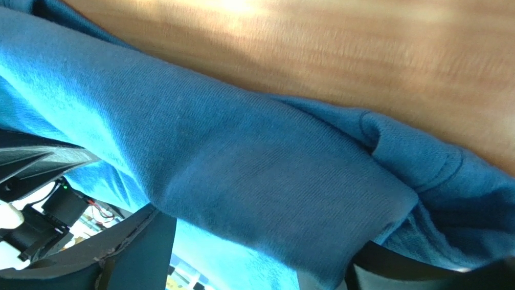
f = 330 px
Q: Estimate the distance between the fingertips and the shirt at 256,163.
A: That's about 2.1 in.
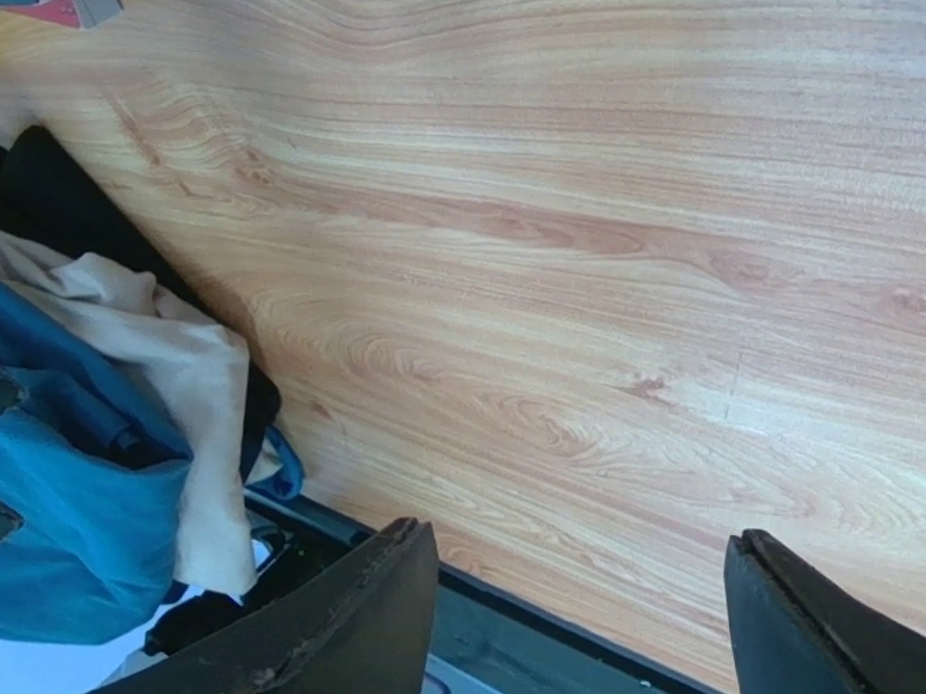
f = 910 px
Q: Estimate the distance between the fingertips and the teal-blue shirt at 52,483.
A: That's about 16.6 in.
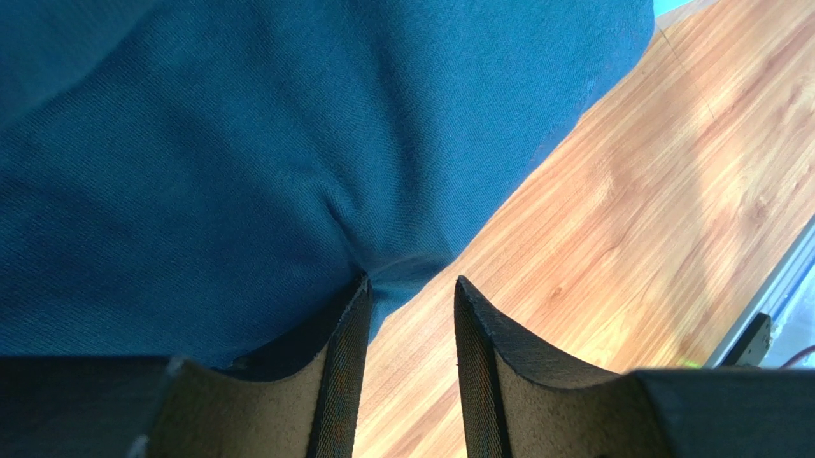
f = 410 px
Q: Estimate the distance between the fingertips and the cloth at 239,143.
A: That's about 2.9 in.
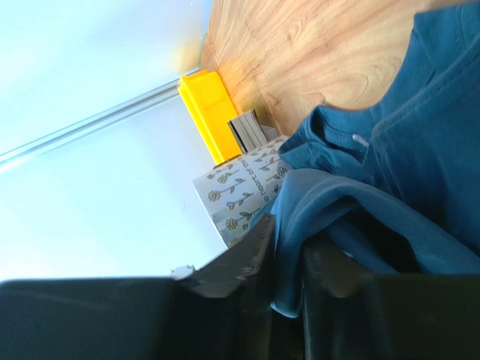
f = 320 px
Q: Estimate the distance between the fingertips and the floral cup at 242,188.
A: That's about 7.0 in.
